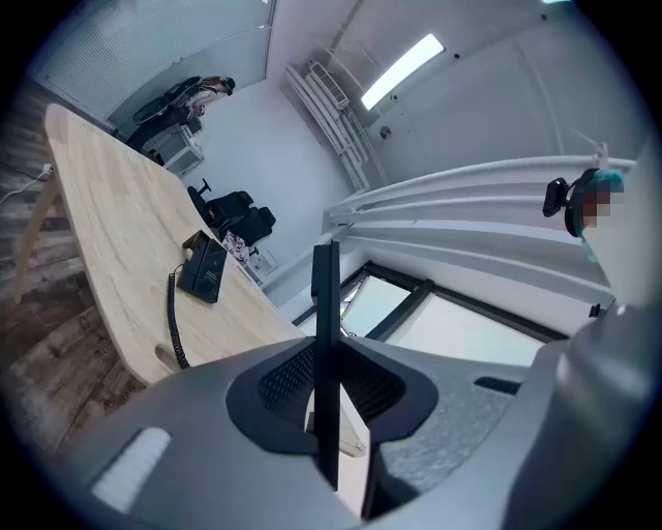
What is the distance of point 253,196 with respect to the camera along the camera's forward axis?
235.5 cm

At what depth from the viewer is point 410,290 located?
1.37 metres

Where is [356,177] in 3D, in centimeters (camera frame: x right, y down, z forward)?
(47.0, -151.6, 256.7)

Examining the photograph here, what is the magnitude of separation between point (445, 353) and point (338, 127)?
326.1 centimetres

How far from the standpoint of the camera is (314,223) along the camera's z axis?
2859 millimetres

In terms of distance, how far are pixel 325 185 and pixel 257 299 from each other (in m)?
2.65

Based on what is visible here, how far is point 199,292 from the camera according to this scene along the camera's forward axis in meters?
0.34

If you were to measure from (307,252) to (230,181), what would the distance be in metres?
1.76

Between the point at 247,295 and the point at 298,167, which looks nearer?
the point at 247,295

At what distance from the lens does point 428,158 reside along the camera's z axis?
1.79 metres

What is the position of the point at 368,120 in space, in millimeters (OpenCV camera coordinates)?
(667, -2444, 2103)

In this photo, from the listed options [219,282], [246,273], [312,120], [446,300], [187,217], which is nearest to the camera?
[219,282]

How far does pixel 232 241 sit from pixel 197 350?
205.4 cm

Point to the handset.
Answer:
[325, 352]

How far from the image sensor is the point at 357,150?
2.33 m

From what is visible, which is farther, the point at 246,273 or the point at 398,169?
the point at 398,169

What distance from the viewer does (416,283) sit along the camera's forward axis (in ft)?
4.45

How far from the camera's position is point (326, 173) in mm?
2751
